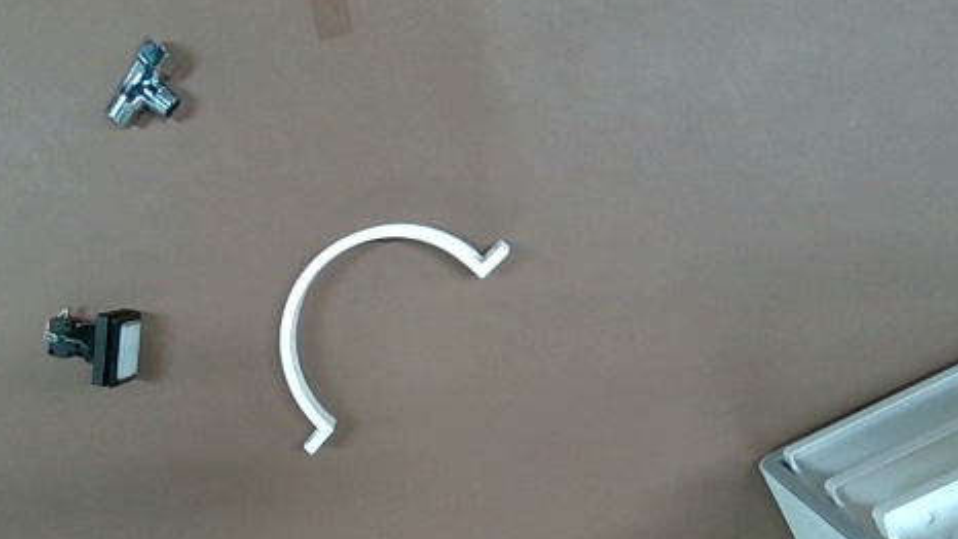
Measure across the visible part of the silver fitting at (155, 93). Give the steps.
Physical size ≈ 3.8 cm
Opposite edges: (126, 77), (178, 106)
Apparent size = √((178 - 126)² + (106 - 77)²) = 60 px
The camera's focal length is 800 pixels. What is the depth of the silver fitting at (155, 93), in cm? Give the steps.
Depth = focal length · physical size / apparent size = 800 · 3.8 / 60 = 50.7 cm
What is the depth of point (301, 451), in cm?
57.9
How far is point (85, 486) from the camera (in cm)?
58.8
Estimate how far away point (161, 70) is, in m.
0.524
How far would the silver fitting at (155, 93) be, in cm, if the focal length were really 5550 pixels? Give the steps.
Depth = focal length · physical size / apparent size = 5550 · 3.8 / 60 = 351.5 cm
